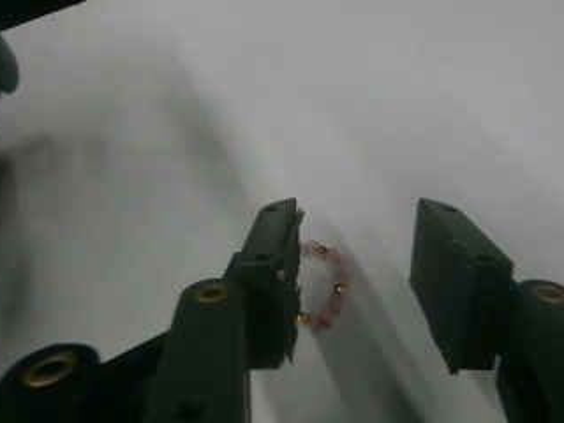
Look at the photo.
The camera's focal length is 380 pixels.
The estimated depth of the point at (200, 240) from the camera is 138 mm.
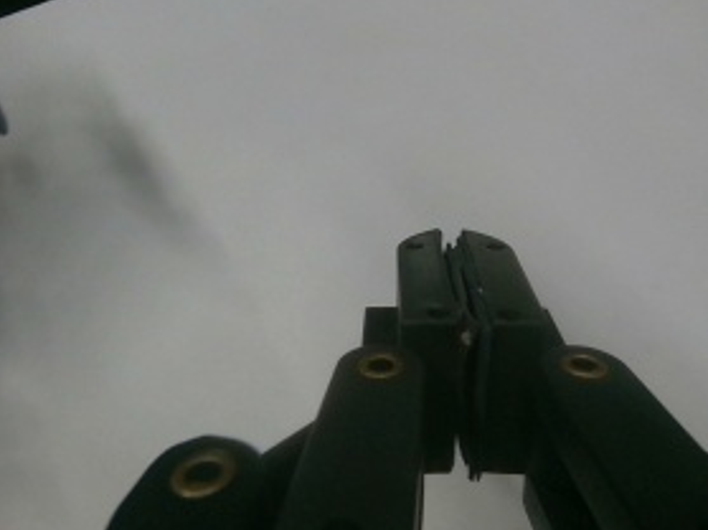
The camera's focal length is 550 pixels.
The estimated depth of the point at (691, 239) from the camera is 207 mm.
